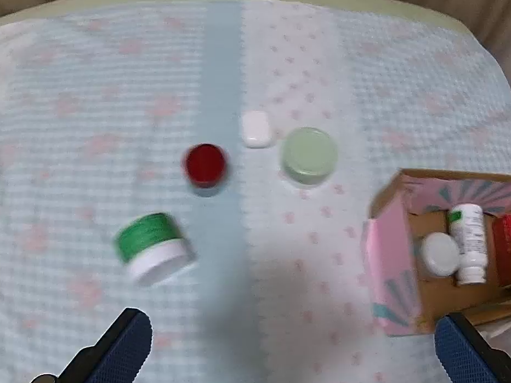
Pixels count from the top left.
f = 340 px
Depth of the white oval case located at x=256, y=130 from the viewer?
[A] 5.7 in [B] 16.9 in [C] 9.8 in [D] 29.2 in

[B] 16.9 in

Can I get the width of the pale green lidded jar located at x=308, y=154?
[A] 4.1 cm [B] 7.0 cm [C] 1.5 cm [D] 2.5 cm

[B] 7.0 cm

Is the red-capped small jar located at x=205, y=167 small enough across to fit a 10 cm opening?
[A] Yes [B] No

[A] Yes

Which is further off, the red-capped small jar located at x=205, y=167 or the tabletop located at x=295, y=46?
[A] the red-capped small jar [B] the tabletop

[B] the tabletop

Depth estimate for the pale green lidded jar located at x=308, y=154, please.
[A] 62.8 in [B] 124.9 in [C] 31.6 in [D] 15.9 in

[D] 15.9 in

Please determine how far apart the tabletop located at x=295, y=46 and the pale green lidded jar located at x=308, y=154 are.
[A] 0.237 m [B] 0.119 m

[A] 0.237 m

